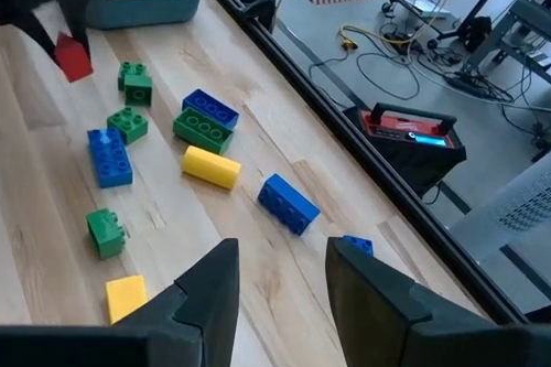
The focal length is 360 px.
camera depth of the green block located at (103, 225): 307mm
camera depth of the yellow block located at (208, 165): 383mm
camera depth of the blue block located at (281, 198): 376mm
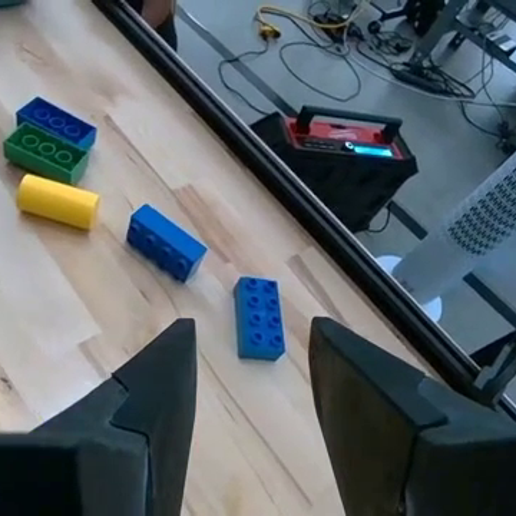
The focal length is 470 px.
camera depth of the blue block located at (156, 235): 369mm
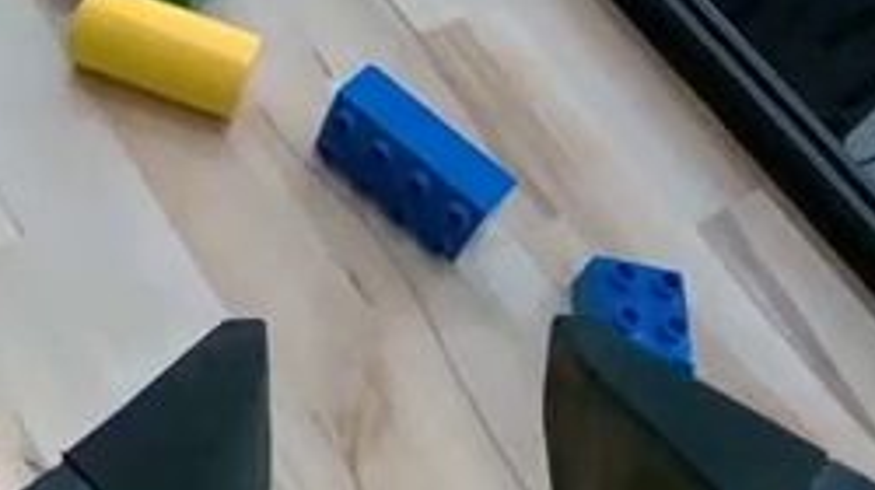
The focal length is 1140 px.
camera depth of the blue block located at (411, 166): 373mm
